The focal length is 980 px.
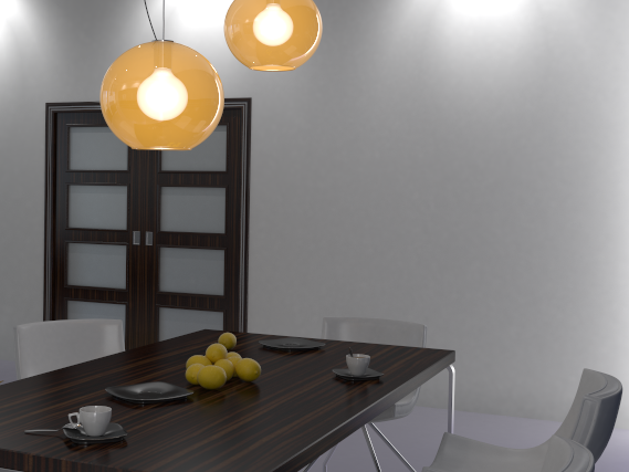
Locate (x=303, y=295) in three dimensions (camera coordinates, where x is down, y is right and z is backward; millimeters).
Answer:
(414, -79, -6827)

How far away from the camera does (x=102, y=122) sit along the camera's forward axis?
736 cm

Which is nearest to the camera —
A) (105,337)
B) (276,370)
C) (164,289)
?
(276,370)

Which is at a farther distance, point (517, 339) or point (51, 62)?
point (51, 62)

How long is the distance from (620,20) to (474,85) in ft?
3.07

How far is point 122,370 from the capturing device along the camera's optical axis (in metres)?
3.34

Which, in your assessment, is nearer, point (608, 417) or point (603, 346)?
point (608, 417)

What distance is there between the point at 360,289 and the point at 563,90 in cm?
182

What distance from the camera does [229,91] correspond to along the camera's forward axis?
696cm

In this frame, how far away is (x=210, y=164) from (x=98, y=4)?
1534 mm

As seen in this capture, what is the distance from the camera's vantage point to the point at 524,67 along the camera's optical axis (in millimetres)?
6255

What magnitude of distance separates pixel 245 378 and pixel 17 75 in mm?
5203

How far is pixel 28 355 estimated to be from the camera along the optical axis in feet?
13.8

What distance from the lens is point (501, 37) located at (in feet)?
20.7

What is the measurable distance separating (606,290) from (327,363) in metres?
3.06

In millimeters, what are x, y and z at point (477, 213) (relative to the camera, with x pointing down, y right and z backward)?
(-143, 1036, -6392)

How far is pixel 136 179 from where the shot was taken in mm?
7280

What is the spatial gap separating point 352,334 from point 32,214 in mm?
3771

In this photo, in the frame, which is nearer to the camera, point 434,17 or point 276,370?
point 276,370

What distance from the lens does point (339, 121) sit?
6686 mm

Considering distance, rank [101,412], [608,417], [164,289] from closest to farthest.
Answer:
1. [101,412]
2. [608,417]
3. [164,289]

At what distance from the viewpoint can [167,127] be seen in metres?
2.67

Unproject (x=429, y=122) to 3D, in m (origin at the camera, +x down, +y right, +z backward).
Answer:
(-0.74, 0.75, -6.47)
